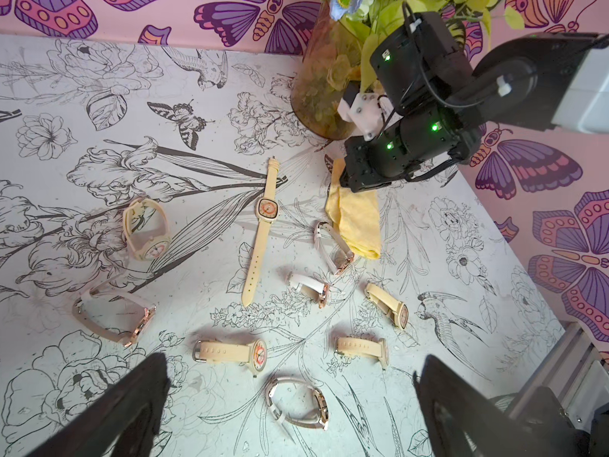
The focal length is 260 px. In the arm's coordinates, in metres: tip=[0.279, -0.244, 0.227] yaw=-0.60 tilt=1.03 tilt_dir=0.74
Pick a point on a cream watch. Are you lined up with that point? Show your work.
Cream watch: pixel (350, 346)
Going straight down, the gripper lands at: (220, 375)
Offset right in the picture: about 0.144 m
Offset up in the picture: about 0.028 m
Picture right, in the arm's axes = (cos(yaw), sin(yaw)) = (cos(-0.60), sin(-0.60)) = (0.825, -0.565)
Picture up, in the arm's axes = (-sin(yaw), cos(yaw)) = (0.565, 0.825)
Move = offset right * picture right + offset up * picture up = 0.144 * (0.825, -0.565) + 0.028 * (0.565, 0.825) = (0.135, -0.058) m
Goal = tip + move = (0.279, -0.244) + (0.135, -0.058) = (0.414, -0.302) m
Length of the move = sqrt(0.135^2 + (-0.058)^2) = 0.147 m
Lined up (within 0.02 m)? 0.147 >= 0.02, so no
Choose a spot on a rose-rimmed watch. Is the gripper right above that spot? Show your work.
Rose-rimmed watch: pixel (127, 338)
Going straight down, the gripper lands at: (220, 375)
Offset right in the picture: about -0.094 m
Offset up in the picture: about 0.029 m
Picture right, in the arm's axes = (cos(yaw), sin(yaw)) = (cos(-0.60), sin(-0.60)) = (0.825, -0.565)
Picture up, in the arm's axes = (-sin(yaw), cos(yaw)) = (0.565, 0.825)
Move = offset right * picture right + offset up * picture up = -0.094 * (0.825, -0.565) + 0.029 * (0.565, 0.825) = (-0.061, 0.077) m
Goal = tip + move = (0.279, -0.244) + (-0.061, 0.077) = (0.218, -0.167) m
Length of the move = sqrt((-0.061)^2 + 0.077^2) = 0.098 m
Lined up (within 0.02 m)? 0.098 >= 0.02, so no
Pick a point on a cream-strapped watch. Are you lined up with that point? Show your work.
Cream-strapped watch: pixel (267, 208)
Going straight down, the gripper lands at: (220, 375)
Offset right in the picture: about 0.036 m
Offset up in the picture: about 0.198 m
Picture right, in the arm's axes = (cos(yaw), sin(yaw)) = (cos(-0.60), sin(-0.60)) = (0.825, -0.565)
Picture up, in the arm's axes = (-sin(yaw), cos(yaw)) = (0.565, 0.825)
Move = offset right * picture right + offset up * picture up = 0.036 * (0.825, -0.565) + 0.198 * (0.565, 0.825) = (0.142, 0.143) m
Goal = tip + move = (0.279, -0.244) + (0.142, 0.143) = (0.421, -0.101) m
Length of the move = sqrt(0.142^2 + 0.143^2) = 0.202 m
Lined up (within 0.02 m)? 0.202 >= 0.02, so no
